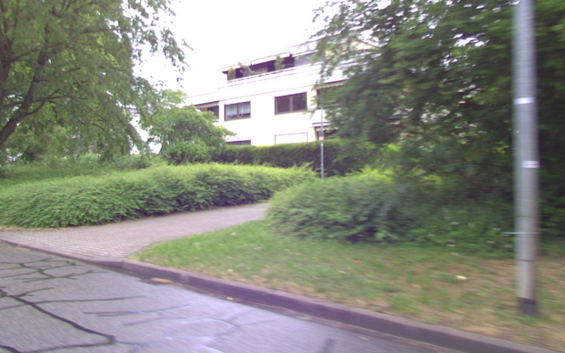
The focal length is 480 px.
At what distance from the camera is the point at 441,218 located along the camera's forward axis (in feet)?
24.5

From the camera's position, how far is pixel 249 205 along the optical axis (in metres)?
16.9

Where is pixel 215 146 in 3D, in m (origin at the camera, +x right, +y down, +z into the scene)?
(-3.36, -1.45, 23.79)

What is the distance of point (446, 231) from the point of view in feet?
24.1

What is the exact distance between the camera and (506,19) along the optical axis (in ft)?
17.4

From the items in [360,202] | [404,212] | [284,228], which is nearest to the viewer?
[404,212]

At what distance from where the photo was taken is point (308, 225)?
8.78 metres

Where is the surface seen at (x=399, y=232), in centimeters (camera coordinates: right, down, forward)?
(176, 82, 760)

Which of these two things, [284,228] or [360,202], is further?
[284,228]

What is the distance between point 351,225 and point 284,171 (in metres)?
11.8

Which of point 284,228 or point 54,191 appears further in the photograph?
point 54,191

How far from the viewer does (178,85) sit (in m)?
19.1

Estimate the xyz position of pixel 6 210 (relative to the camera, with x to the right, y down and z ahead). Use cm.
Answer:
(-729, 89, 1218)

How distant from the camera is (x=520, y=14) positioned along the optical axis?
15.8 feet

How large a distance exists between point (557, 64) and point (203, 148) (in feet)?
60.5

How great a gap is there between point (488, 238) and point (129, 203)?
9.35 meters

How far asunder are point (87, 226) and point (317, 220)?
669 centimetres

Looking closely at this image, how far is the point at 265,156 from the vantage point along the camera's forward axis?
2475 centimetres

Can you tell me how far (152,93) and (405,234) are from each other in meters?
12.8

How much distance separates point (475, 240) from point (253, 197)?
10846 mm

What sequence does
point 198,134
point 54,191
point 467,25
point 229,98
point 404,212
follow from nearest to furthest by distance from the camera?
point 467,25
point 404,212
point 54,191
point 198,134
point 229,98

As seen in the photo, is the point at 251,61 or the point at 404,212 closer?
the point at 404,212

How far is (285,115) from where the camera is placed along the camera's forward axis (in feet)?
111
